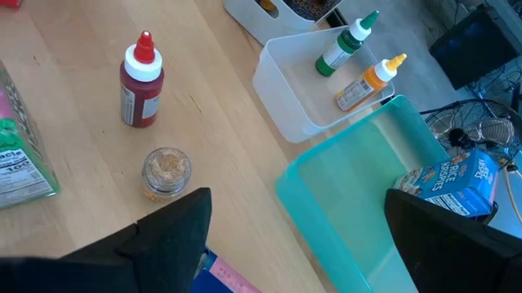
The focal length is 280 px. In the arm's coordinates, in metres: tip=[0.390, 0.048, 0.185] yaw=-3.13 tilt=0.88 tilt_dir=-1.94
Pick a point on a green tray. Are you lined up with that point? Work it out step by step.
Green tray: at (362, 215)
Where the gripper would land if lowered straight down: (201, 250)
Offset right in the picture ≈ 0.216 m
Offset up in the picture ≈ 0.056 m
Picture right, in the arm's axes = (cos(yaw), sin(yaw)) = (cos(-3.13), sin(-3.13)) = (-1.000, -0.012)
Picture up, in the arm's axes = (-sin(yaw), cos(yaw)) = (0.012, -1.000)
Move = offset right · picture right + offset up · picture up = 0.216 · (-1.000, -0.012) + 0.056 · (0.012, -1.000) = (-0.215, -0.059) m
Target = tip + move = (0.390, 0.048) + (-0.215, -0.059) = (0.175, -0.011) m
Length of the move = √((-0.215)² + (-0.059)²) = 0.223 m
Lined up (within 0.02 m)? 0.223 ≥ 0.02, so no
